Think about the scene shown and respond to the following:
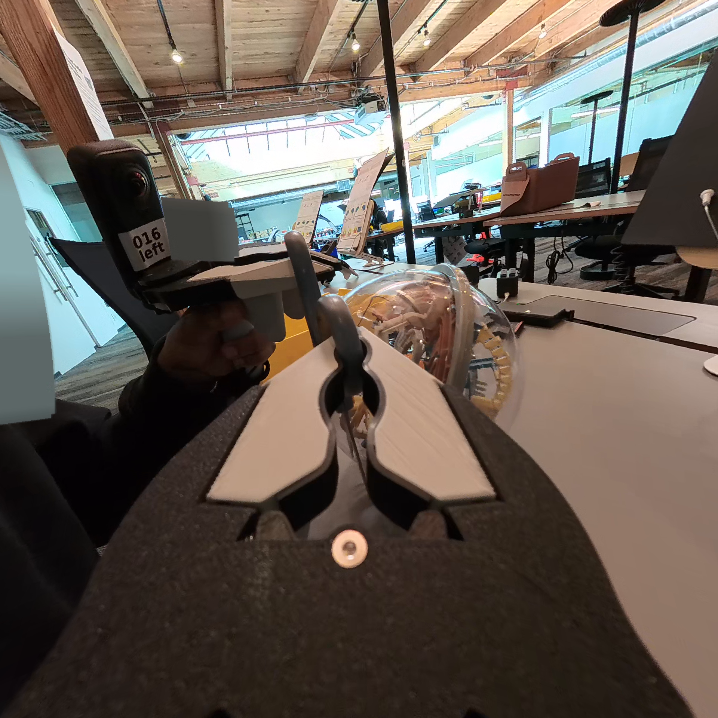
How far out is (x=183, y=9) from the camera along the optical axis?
3.39 metres

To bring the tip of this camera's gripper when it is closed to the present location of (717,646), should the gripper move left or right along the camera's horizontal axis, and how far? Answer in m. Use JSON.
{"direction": "right", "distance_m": 0.198}

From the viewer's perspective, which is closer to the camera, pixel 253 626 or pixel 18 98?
pixel 253 626

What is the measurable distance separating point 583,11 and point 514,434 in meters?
7.86

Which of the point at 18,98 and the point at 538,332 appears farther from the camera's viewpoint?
the point at 18,98

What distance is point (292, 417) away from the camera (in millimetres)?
84

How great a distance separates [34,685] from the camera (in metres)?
0.04

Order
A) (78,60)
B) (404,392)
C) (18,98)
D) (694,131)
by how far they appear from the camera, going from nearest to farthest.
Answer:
(404,392), (694,131), (78,60), (18,98)

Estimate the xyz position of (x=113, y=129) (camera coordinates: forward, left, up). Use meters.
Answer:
(4.737, 3.861, 3.614)

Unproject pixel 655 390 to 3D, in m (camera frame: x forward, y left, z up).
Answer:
(0.355, -0.349, -0.038)

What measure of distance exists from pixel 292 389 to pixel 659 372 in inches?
19.45

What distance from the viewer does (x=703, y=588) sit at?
189mm

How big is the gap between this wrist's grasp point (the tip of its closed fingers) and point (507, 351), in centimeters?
11.6

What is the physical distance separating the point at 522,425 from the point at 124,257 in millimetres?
413

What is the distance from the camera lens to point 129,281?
0.24 m

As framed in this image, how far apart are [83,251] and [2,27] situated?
105.6 centimetres

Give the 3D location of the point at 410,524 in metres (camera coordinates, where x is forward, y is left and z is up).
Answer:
(0.072, -0.012, -0.039)

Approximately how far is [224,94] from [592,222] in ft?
17.99

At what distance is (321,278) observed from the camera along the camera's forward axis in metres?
0.19

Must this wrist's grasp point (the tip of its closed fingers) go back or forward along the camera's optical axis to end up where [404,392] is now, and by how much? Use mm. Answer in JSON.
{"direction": "back", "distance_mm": 59}

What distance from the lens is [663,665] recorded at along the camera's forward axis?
0.538ft

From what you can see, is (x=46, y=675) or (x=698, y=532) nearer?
(x=46, y=675)

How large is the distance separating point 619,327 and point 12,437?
0.79 m

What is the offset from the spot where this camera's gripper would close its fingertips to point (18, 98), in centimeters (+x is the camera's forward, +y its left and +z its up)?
(386.5, 454.6, 345.4)

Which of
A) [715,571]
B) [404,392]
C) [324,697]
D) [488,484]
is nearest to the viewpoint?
[324,697]

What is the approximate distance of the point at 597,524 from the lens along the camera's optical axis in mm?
236

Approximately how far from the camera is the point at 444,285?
20.1cm
